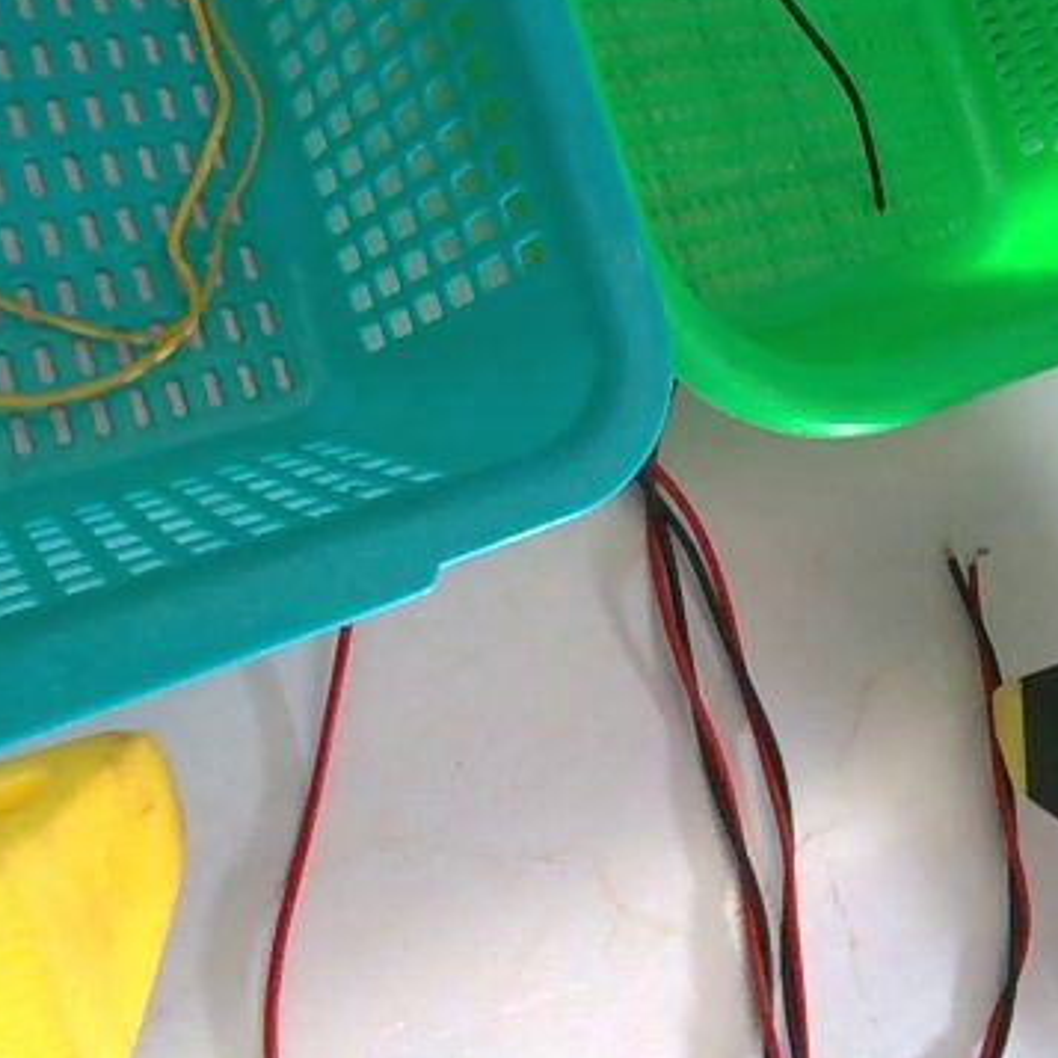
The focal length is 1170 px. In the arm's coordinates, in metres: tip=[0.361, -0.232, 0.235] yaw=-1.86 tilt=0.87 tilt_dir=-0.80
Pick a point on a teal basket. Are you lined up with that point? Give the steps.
Teal basket: at (499, 330)
Spot straight below the gripper: (186, 730)
Offset right in the image ≈ 0.047 m
Offset up in the image ≈ 0.085 m
Image right, in the arm's axes = (cos(yaw), sin(yaw)) = (cos(-1.86), sin(-1.86)) = (-0.285, -0.958)
Image up, in the arm's axes = (-sin(yaw), cos(yaw)) = (0.958, -0.285)
Move = offset right · image right + offset up · image up = 0.047 · (-0.285, -0.958) + 0.085 · (0.958, -0.285) = (0.068, -0.069) m
Goal = tip + move = (0.361, -0.232) + (0.068, -0.069) = (0.429, -0.301) m
Distance to move = √(0.068² + (-0.069)²) = 0.097 m
Lined up (within 0.02 m)? 0.097 ≥ 0.02, so no
